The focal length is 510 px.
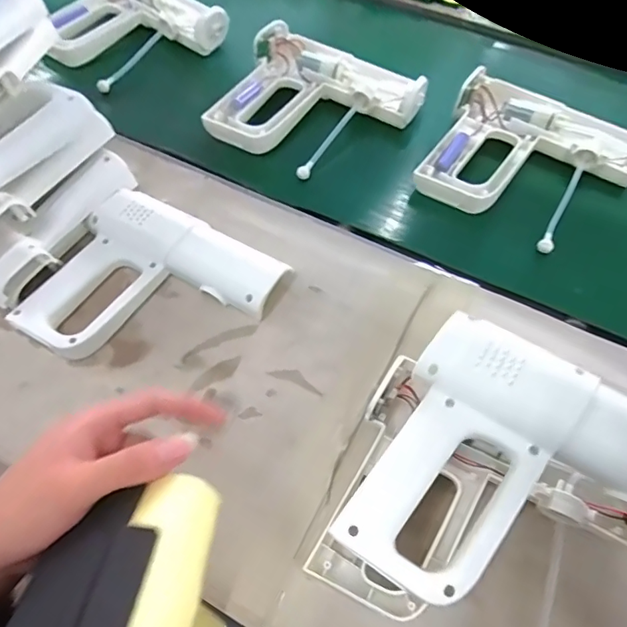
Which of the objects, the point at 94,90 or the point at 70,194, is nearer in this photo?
the point at 70,194

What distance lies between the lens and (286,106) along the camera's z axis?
59.8cm

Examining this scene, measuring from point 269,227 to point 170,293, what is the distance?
0.408ft

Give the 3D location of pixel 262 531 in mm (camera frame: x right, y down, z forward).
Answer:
(-40, 170, 396)

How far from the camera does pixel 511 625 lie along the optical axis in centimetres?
36.1

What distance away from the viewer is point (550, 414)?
31.8 centimetres

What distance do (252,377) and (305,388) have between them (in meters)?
0.05

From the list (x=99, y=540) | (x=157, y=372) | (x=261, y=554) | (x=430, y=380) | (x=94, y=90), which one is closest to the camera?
(x=99, y=540)

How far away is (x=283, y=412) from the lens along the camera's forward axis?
441mm

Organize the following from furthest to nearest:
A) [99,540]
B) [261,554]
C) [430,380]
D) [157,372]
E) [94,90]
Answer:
[94,90], [157,372], [261,554], [430,380], [99,540]

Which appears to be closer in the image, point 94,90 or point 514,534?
point 514,534

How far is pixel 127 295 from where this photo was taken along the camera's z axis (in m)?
0.48

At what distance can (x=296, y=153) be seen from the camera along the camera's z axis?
23.63 inches

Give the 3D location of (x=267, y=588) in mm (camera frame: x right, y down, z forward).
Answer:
(-34, 204, 376)

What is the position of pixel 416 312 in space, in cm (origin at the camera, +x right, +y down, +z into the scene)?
(9.6, -0.1, 47.4)

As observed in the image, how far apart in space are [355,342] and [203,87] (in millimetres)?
415

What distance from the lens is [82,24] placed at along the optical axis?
0.68 meters

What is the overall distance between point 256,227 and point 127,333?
17.1 centimetres

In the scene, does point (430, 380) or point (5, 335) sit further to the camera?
point (5, 335)

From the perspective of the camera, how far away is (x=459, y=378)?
33.6cm

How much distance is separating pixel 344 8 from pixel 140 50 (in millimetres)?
303

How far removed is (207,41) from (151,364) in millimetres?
446

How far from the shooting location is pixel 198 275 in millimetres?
486
